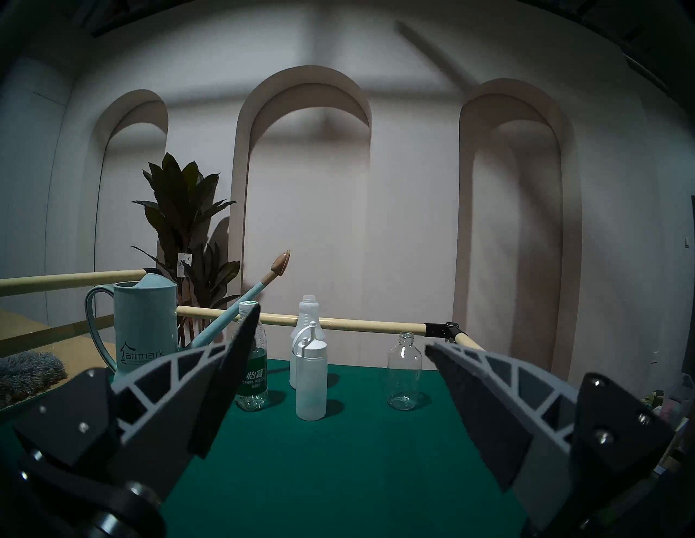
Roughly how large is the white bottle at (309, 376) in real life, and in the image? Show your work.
Physical size ≈ 15.8 cm
Endpoints: (309, 324), (310, 420)
Apparent size = sqrt((310 - 309)^2 + (420 - 324)^2) = 96 px
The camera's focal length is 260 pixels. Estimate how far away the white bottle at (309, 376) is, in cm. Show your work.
Depth = focal length * physical size / apparent size = 260 * 15.8 / 96 = 42.8 cm
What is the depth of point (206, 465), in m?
0.295
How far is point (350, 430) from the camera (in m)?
0.399
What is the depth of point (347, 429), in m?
0.401
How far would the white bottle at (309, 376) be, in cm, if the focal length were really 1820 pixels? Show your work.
Depth = focal length * physical size / apparent size = 1820 * 15.8 / 96 = 299.5 cm
